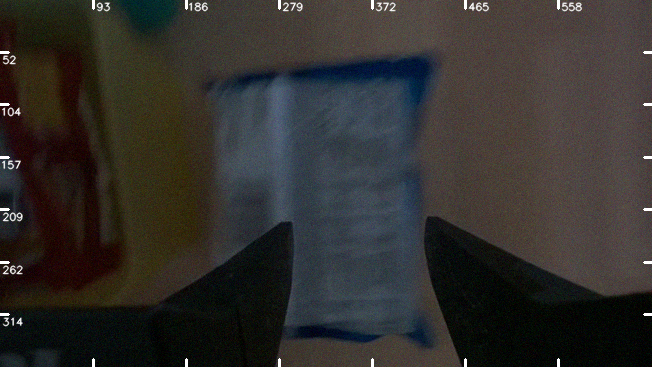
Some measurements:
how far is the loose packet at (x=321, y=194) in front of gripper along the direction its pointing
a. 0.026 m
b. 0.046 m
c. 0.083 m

b

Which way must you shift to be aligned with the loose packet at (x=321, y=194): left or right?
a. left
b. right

a

